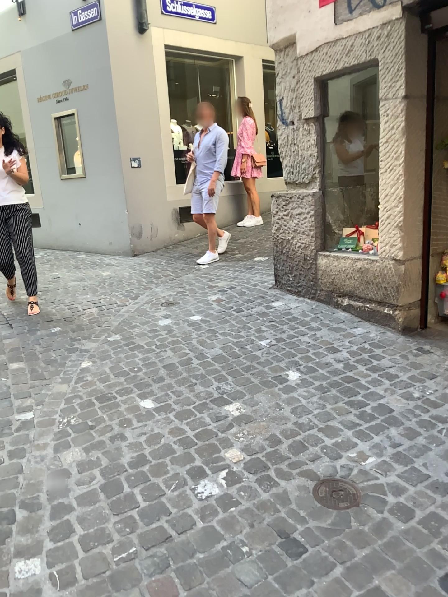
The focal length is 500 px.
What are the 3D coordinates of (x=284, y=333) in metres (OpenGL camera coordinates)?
(0.41, -0.25, -3.41)

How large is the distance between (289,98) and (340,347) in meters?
1.94

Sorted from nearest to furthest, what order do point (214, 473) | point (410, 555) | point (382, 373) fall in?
point (410, 555) < point (214, 473) < point (382, 373)

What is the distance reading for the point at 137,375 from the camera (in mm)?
2961

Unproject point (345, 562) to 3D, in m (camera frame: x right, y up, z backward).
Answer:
(0.39, -0.86, -1.60)

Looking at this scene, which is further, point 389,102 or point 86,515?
point 389,102

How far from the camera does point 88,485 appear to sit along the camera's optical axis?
202 cm

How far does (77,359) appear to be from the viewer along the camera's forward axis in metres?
3.25

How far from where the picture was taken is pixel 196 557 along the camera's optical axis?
1646 millimetres

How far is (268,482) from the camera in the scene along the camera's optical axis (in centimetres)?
199

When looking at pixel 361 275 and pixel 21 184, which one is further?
pixel 21 184

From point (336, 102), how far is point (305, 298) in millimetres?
1520

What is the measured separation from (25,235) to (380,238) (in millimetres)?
2936

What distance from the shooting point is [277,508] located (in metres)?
1.85

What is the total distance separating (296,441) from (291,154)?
245 cm

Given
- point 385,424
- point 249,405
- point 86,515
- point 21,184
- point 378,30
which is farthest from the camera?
point 21,184

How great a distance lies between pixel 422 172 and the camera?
3.14 metres

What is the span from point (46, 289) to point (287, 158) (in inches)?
106

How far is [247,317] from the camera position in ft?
12.3

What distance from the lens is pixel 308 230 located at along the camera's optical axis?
12.8ft

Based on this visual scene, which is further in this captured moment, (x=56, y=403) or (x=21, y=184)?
(x=21, y=184)

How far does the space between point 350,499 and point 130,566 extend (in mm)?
827

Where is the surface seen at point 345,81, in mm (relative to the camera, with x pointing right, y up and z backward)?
(881, 1575, -3635)
